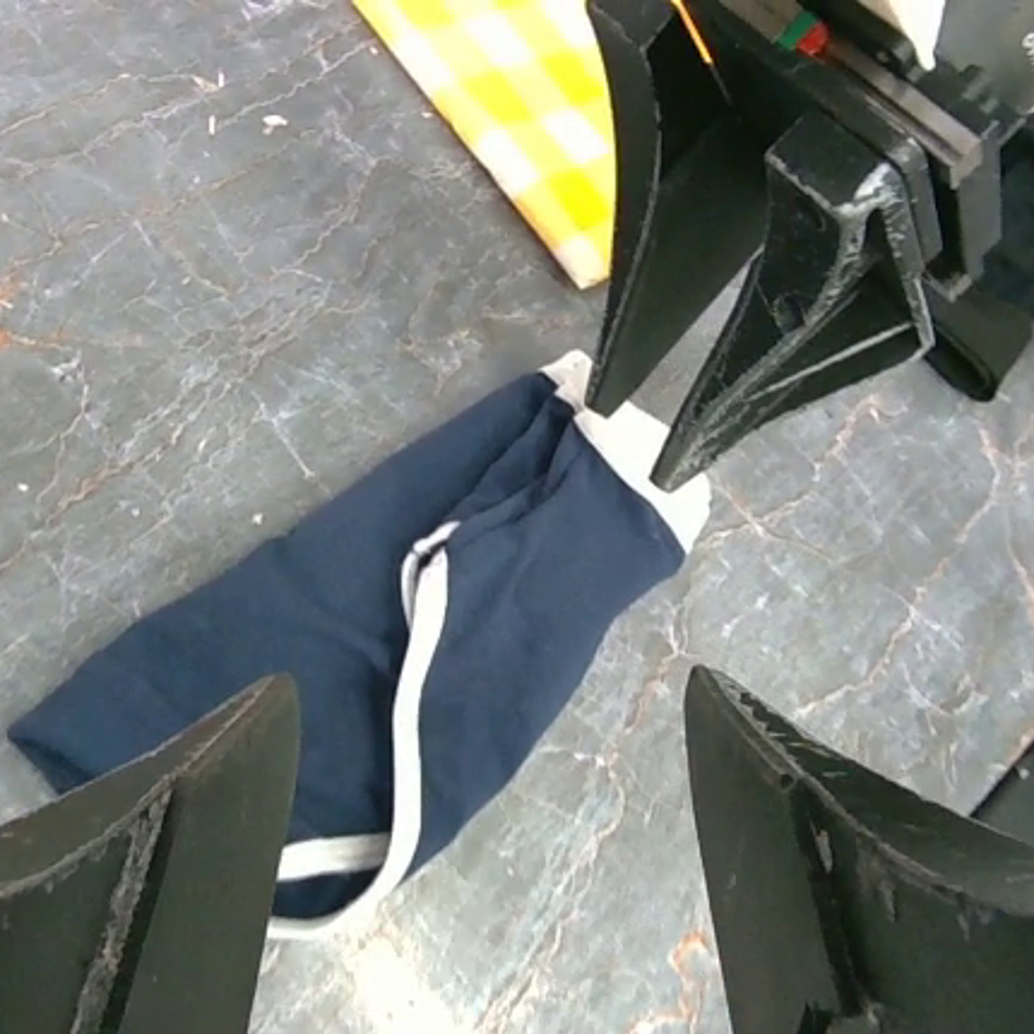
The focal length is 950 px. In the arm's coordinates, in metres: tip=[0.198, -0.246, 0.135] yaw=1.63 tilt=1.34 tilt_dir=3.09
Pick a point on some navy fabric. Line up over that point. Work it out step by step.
Navy fabric: at (554, 547)
Spot straight below the gripper: (312, 823)
Offset right in the picture: about 0.064 m
Offset up in the picture: about 0.084 m
Picture right, in the arm's axes = (cos(yaw), sin(yaw)) = (cos(1.63), sin(1.63)) = (-0.059, 0.998)
Picture up, in the arm's axes = (-sin(yaw), cos(yaw)) = (-0.998, -0.059)
Move = offset right * picture right + offset up * picture up = 0.064 * (-0.059, 0.998) + 0.084 * (-0.998, -0.059) = (-0.088, 0.059) m
New position = tip + move = (0.198, -0.246) + (-0.088, 0.059) = (0.110, -0.187) m
Length of the move = sqrt((-0.088)^2 + 0.059^2) = 0.106 m
Lined up already (within 0.02 m)? 0.106 >= 0.02, so no
